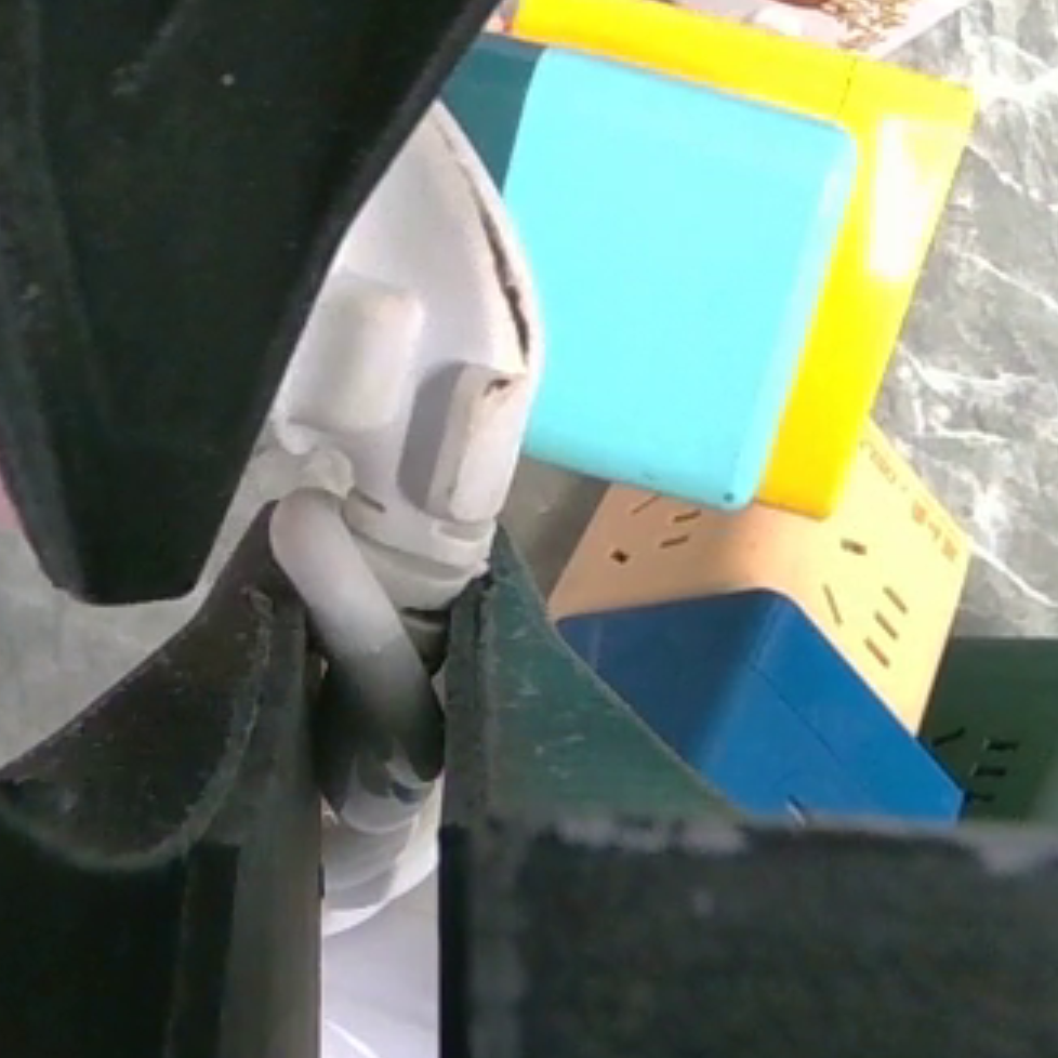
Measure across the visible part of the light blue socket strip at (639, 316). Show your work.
Physical size ~ 3.9 cm
Edge pixels: (595, 475), (703, 88)
Apparent size = sqrt((703 - 595)**2 + (475 - 88)**2) = 402 px
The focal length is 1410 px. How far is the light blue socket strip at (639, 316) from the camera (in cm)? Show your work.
Depth = focal length * physical size / apparent size = 1410 * 3.9 / 402 = 13.7 cm
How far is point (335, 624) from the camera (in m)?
0.111
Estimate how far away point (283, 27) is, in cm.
7.9
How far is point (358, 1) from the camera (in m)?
0.084
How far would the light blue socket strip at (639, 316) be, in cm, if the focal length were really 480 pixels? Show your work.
Depth = focal length * physical size / apparent size = 480 * 3.9 / 402 = 4.7 cm
